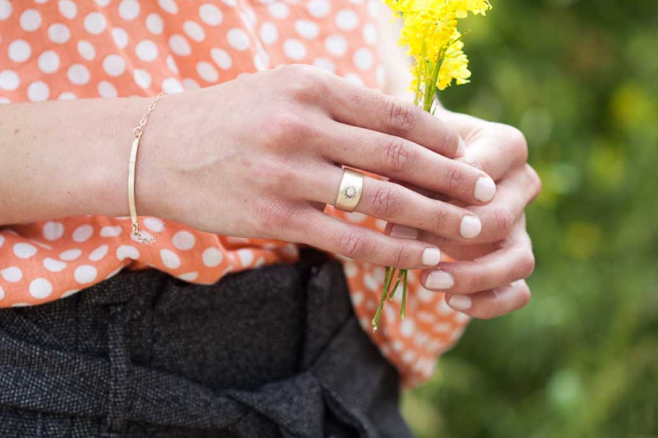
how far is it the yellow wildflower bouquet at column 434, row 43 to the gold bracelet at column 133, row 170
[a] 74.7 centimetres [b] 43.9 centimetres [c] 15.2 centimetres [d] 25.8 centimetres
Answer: c
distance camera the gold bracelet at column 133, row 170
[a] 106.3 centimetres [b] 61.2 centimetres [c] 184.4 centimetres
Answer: b
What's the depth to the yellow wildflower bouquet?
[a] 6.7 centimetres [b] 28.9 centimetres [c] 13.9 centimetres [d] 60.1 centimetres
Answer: d
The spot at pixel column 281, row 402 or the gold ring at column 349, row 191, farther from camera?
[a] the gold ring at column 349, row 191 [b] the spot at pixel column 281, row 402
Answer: b
